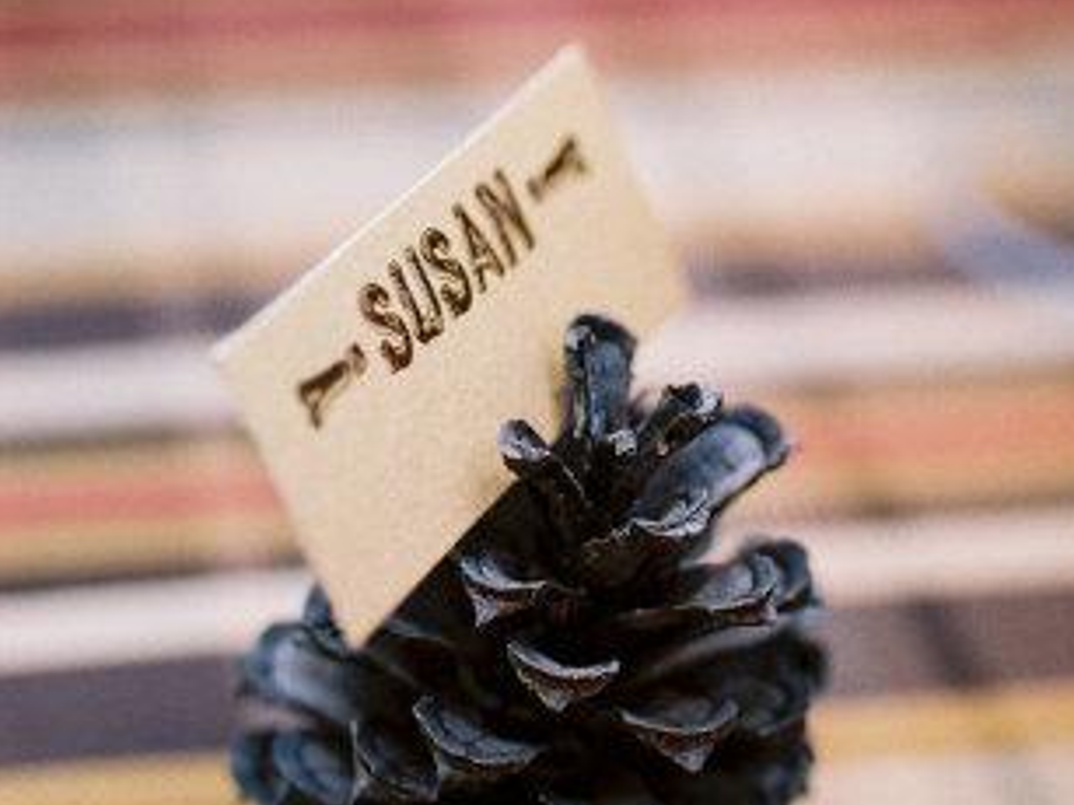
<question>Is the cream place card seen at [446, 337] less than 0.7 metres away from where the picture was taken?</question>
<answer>Yes.</answer>
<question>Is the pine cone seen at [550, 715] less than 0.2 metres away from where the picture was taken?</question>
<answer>No.</answer>
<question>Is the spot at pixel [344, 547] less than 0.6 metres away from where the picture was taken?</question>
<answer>Yes.</answer>
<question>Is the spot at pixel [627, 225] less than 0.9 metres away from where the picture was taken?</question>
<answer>Yes.</answer>
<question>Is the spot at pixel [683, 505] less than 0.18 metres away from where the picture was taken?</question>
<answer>No.</answer>
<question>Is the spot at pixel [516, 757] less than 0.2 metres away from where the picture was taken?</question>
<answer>No.</answer>
